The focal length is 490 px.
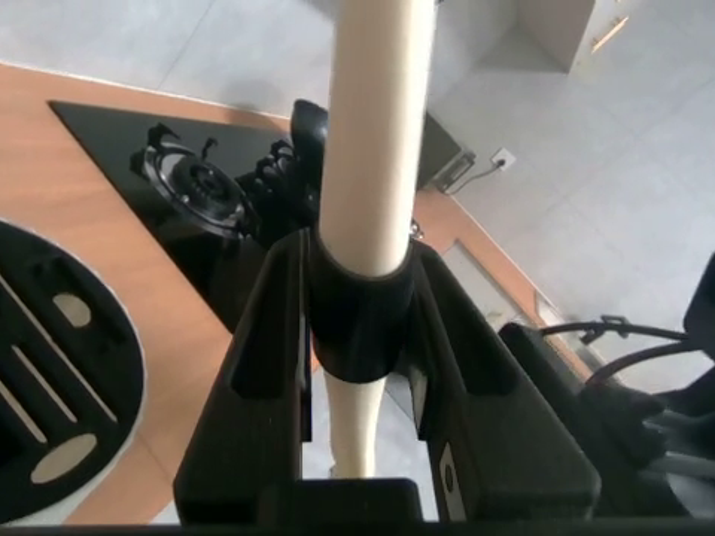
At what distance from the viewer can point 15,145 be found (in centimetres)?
54.0

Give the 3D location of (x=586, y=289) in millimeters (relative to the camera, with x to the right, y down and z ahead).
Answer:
(857, 82, 1905)

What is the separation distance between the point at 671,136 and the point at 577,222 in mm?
403

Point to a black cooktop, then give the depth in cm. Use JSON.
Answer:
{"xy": [110, 127], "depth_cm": 70.1}

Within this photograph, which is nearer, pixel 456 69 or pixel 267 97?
pixel 267 97

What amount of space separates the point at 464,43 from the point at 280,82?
0.814 m

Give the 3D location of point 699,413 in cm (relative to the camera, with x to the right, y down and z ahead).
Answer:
(12.1, 5.2, 18.2)

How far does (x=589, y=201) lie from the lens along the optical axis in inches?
73.60

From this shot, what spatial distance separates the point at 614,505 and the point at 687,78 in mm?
1996

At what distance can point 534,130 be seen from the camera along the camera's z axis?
1.900 metres

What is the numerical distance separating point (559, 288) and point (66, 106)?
5.805 feet

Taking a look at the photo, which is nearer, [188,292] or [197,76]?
[188,292]

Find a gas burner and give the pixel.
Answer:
(204, 177)

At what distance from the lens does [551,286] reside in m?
1.943

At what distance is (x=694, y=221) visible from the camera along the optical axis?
5.801 ft

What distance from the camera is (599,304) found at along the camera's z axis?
1.892 m

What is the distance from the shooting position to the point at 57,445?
0.172 metres

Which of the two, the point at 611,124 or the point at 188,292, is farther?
the point at 611,124

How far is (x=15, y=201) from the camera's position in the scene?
1.598 feet
